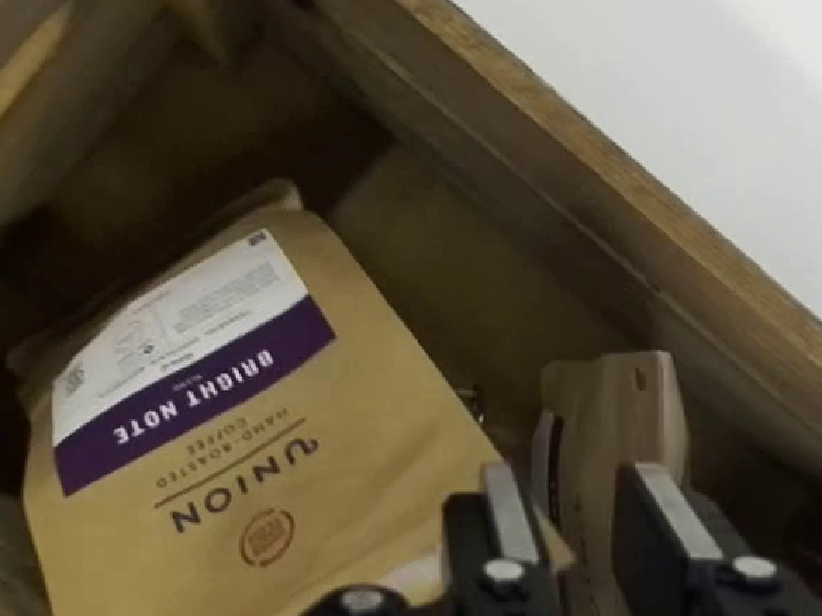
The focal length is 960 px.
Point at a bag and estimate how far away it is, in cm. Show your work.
Position in the image: (258, 443)
Opposite edges: (51, 607), (417, 344)
Size in pixels = sqrt((417 - 51)^2 + (607 - 344)^2) = 451 px
Real size ≈ 13.0 cm
Distance = focal length * real size / size in pixels = 960 * 13.0 / 451 = 27.7 cm
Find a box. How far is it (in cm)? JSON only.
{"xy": [145, 56], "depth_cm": 35.7}
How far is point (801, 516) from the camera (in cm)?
38.8
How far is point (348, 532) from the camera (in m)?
0.258
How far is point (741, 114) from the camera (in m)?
0.392
